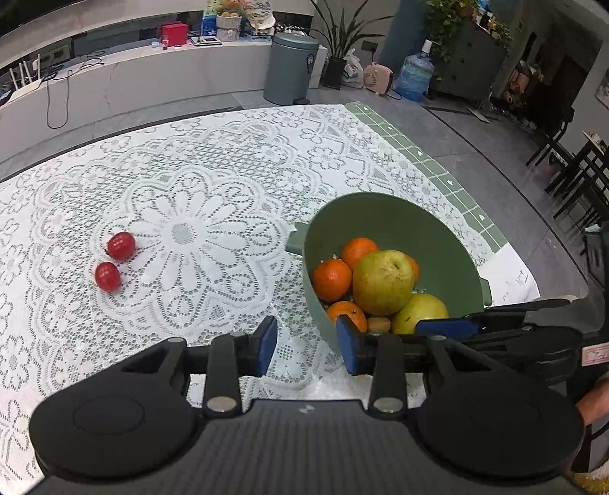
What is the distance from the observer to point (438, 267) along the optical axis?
0.321m

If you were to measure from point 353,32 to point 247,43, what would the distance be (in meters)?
0.772

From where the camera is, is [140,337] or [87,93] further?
[87,93]

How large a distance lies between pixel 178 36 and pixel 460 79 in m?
2.628

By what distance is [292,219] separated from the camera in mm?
370

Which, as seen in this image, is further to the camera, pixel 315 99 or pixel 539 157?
pixel 539 157

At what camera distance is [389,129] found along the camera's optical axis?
0.616 m

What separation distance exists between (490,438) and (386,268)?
0.213 metres

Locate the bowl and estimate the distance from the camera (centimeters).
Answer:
(381, 217), 32.8 centimeters

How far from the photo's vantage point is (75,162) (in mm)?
350

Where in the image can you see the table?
(213,160)

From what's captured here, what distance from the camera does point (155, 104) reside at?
4.016 feet

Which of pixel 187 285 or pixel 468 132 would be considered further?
pixel 468 132

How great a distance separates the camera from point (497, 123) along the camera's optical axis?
8.962ft

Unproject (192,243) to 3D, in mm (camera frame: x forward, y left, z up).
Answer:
(316, 133, 13)

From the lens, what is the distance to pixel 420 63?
1816mm

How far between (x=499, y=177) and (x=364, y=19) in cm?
150.9

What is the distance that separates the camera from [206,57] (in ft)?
3.828

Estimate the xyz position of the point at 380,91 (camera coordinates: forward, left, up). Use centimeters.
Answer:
(190.5, -58.4, 126.6)
